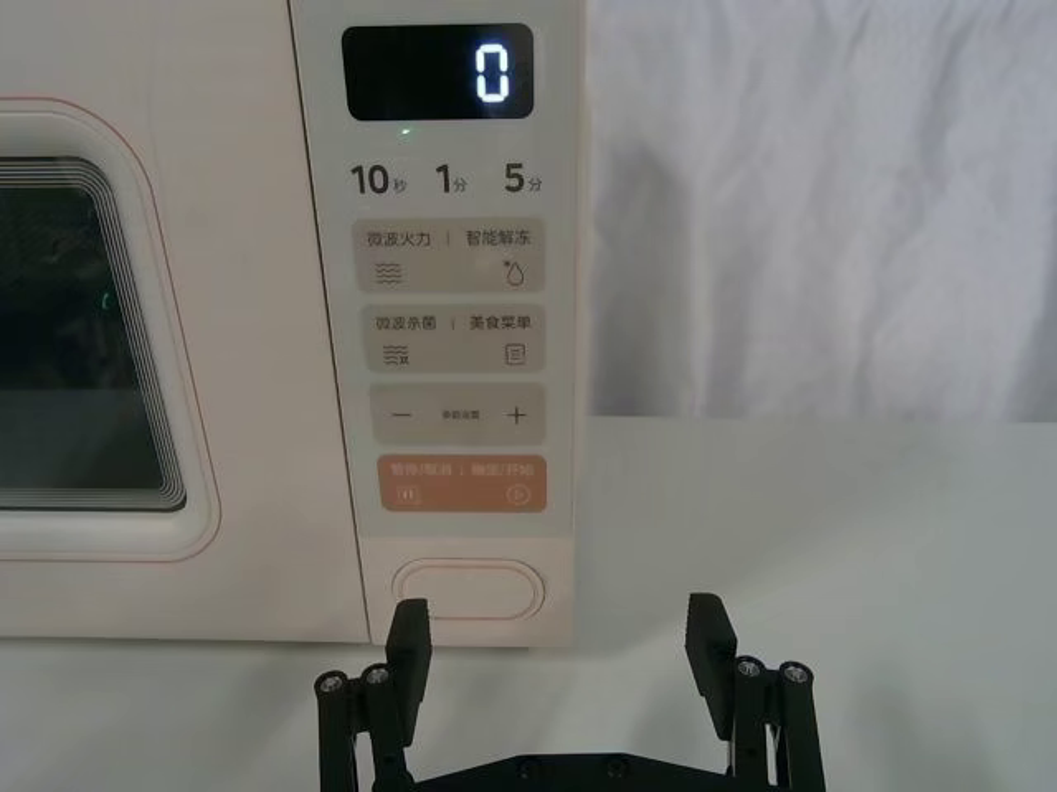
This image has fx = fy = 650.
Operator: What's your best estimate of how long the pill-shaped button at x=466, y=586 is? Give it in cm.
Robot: Best guess, 5.6cm.
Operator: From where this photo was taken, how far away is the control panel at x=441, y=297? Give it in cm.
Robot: Somewhere near 20.3cm.
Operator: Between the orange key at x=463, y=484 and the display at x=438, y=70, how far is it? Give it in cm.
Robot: Around 13.1cm.
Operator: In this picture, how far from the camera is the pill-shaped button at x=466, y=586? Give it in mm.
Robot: Somewhere near 246mm.
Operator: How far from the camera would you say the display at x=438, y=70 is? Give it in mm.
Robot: It's roughly 179mm from the lens.
